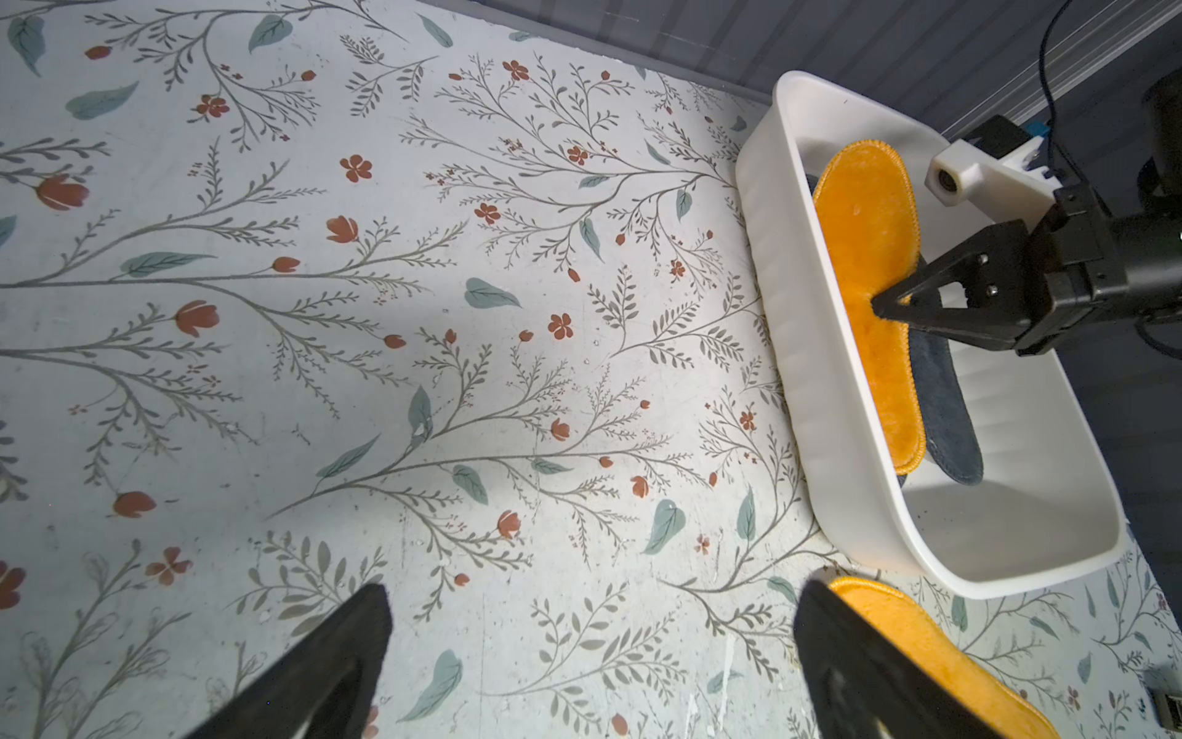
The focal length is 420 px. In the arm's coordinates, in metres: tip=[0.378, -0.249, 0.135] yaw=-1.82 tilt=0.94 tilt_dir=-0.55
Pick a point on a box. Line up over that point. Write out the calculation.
Box: pixel (825, 409)
Spot straight below the gripper: (495, 583)
Gap right in the image ≈ 0.188 m
Gap up in the image ≈ 0.089 m
Image right, in the arm's axes = (cos(yaw), sin(yaw)) = (cos(-1.82), sin(-1.82)) = (-0.247, -0.969)
Image up, in the arm's axes = (-sin(yaw), cos(yaw)) = (0.969, -0.247)
Move = gap right × image right + gap up × image up = 0.188 × (-0.247, -0.969) + 0.089 × (0.969, -0.247) = (0.040, -0.204) m
New position = tip + move = (0.378, -0.249) + (0.040, -0.204) = (0.418, -0.453) m
Length of the move = √(0.040² + (-0.204)²) = 0.208 m
Lined up already (within 0.02 m)? 0.208 ≥ 0.02, so no
